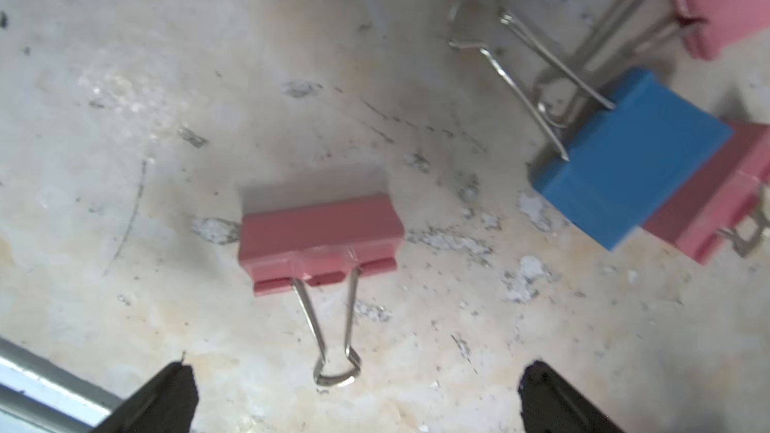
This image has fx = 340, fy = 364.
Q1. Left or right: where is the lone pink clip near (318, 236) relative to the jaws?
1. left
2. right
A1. 1. left

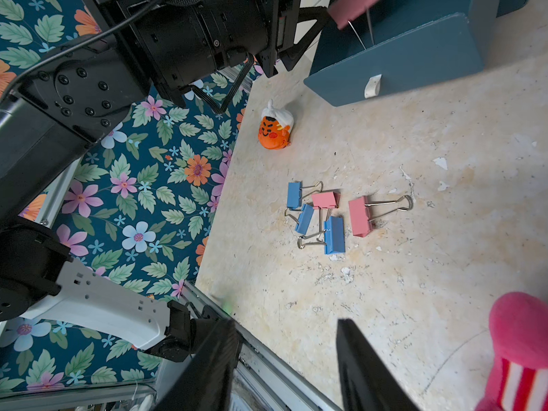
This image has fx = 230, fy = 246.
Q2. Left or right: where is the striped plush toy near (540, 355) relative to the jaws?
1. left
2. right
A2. 2. right

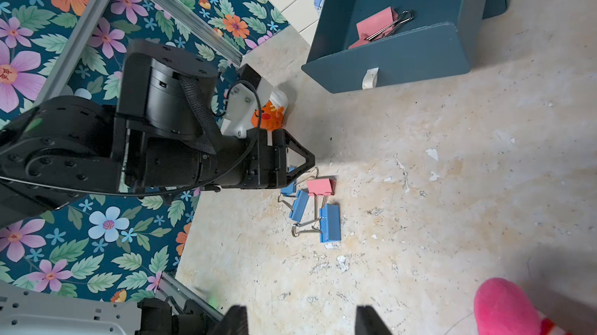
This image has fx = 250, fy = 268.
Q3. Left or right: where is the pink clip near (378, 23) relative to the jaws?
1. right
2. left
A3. 1. right

